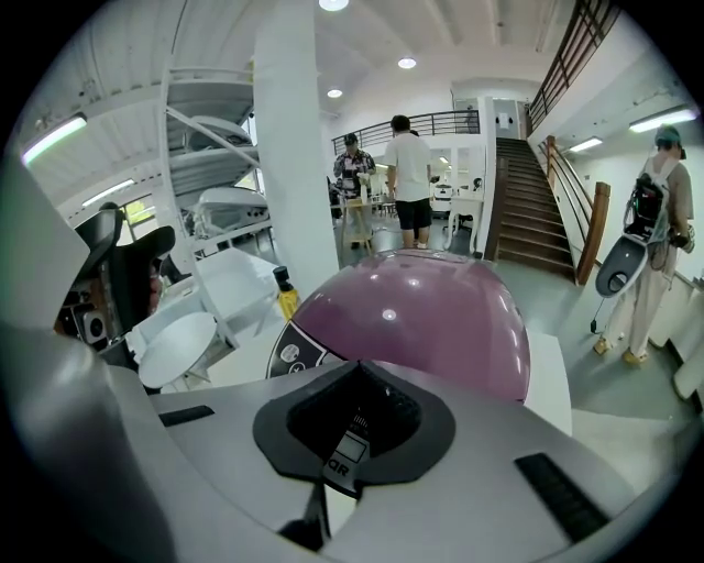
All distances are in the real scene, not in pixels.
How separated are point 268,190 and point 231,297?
2.378ft

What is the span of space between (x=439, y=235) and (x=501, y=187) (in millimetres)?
1608

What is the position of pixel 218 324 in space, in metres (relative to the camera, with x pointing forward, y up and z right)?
(0.675, -0.228, -0.715)

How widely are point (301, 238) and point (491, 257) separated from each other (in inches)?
88.43

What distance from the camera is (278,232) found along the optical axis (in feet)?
2.60

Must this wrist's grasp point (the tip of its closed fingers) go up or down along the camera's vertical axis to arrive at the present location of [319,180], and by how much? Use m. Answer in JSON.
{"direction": "up", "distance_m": 0.544}

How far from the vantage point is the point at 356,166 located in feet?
6.33

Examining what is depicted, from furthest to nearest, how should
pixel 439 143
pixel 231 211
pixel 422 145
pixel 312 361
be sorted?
pixel 439 143 → pixel 422 145 → pixel 231 211 → pixel 312 361

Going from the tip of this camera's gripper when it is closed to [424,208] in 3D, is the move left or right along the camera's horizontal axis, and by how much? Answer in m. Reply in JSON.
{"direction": "right", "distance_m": 0.723}

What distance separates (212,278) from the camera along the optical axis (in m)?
1.23

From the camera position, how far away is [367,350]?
0.418 feet

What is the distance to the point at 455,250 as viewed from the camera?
7.485 feet

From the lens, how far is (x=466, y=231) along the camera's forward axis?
3088 millimetres

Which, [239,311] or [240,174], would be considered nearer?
[239,311]

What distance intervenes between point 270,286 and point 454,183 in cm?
596.6

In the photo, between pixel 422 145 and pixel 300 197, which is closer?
pixel 300 197

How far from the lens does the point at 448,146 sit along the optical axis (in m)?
4.14

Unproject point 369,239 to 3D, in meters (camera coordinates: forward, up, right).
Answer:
(2.336, 0.585, 0.132)

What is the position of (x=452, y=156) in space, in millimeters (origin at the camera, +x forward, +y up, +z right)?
(4219, 3984, 2990)

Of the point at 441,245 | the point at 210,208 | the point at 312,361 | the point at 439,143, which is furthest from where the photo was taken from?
the point at 439,143

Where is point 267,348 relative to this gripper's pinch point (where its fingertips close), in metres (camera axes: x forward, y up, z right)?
(0.301, -0.136, -0.248)

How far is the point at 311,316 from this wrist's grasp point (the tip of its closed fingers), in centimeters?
7.4

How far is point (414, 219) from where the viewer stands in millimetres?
1786

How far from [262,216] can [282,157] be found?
1.292 feet

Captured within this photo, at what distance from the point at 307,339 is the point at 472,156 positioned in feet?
14.65

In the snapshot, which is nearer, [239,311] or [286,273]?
[286,273]

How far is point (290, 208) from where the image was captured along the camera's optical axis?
701 mm
